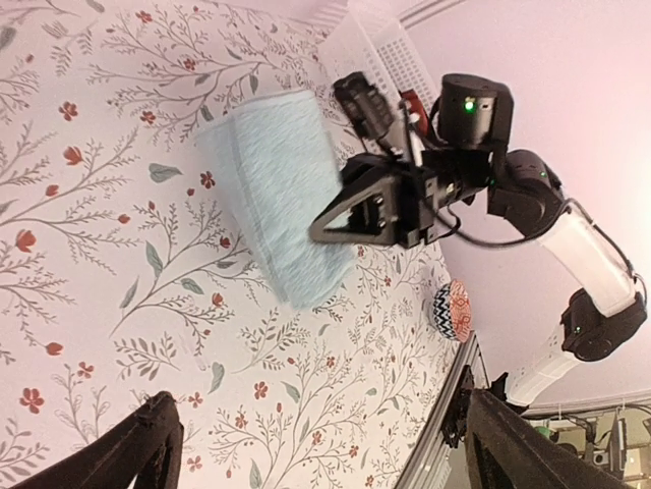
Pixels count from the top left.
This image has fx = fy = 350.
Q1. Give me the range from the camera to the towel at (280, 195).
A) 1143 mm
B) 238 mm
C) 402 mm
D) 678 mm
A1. B

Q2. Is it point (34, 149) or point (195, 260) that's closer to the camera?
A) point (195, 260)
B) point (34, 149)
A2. B

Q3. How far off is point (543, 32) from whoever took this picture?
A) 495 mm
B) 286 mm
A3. A

